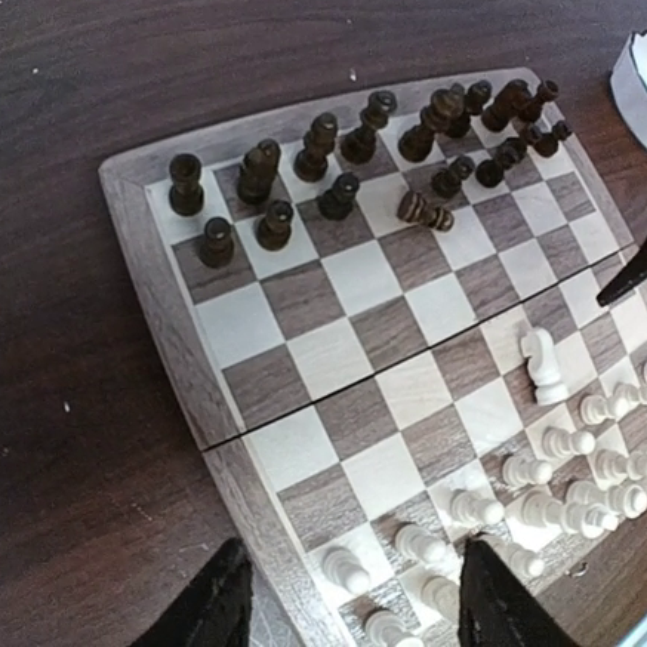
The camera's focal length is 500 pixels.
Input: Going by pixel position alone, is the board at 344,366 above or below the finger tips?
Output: above
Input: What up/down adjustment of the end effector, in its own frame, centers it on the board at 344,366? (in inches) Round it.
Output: down 1 inch
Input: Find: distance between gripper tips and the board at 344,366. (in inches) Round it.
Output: 5 inches
